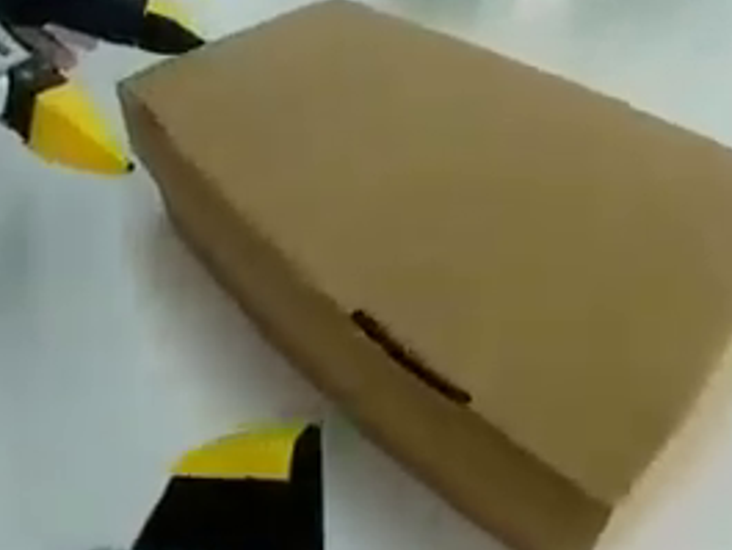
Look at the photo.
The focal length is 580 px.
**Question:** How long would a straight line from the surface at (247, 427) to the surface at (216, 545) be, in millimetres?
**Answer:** The distance is about 164 millimetres.

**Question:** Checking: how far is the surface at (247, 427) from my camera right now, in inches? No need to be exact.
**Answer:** It's roughly 9 inches from the lens.

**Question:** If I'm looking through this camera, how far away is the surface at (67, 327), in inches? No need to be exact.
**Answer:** Estimated at 11 inches.

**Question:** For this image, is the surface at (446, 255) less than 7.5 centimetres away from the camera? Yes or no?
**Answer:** no

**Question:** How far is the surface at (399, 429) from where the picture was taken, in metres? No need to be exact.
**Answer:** Approximately 0.19 metres.

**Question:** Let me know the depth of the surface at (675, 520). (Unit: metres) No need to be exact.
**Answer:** It's roughly 0.18 metres from the lens.

